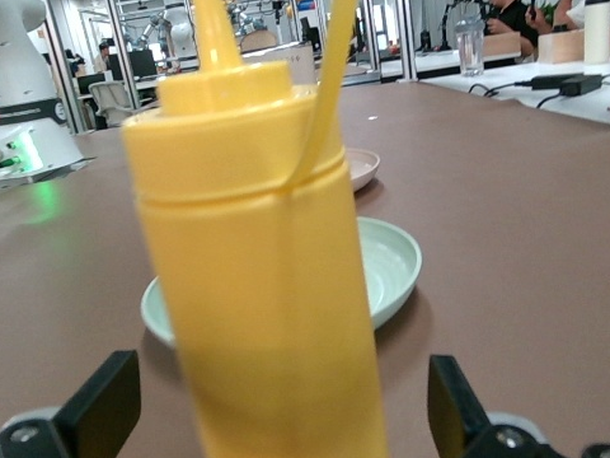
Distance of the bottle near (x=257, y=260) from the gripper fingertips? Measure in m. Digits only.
0.061
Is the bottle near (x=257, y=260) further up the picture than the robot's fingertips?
yes
